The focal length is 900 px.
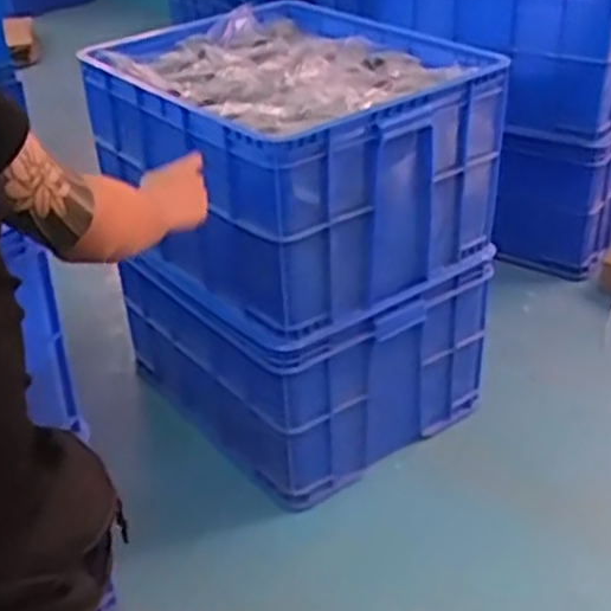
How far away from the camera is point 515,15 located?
185.0 centimetres

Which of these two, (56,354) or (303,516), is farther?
(303,516)

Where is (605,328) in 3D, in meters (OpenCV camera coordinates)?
(0.628, 0.048, 1.911)

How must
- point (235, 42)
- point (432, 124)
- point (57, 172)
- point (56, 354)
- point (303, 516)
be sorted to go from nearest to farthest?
point (57, 172) < point (56, 354) < point (432, 124) < point (303, 516) < point (235, 42)

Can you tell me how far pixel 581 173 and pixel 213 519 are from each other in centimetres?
109.1

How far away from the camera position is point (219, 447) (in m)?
1.596

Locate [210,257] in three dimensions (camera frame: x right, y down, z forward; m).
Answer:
(-0.149, -0.075, 1.405)

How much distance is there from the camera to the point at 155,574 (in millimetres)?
1500

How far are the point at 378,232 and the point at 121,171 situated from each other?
503mm

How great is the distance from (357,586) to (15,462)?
92.3 cm

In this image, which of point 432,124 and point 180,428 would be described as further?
point 180,428

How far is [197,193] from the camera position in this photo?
3.521 feet

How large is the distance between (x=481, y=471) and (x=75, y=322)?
0.856 metres

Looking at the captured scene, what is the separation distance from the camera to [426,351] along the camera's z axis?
5.213ft

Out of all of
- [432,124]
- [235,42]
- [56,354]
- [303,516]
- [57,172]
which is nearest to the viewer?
[57,172]

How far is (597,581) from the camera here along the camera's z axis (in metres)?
1.442

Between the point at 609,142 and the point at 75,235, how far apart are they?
1508 millimetres

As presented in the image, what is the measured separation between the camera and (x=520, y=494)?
5.180 feet

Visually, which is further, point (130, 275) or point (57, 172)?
point (130, 275)

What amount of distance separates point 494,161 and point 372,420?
1.581 feet

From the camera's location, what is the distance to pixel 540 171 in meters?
1.916

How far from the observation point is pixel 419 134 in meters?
1.335

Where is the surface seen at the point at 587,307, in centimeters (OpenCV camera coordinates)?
(60.9, 0.3, 196.8)
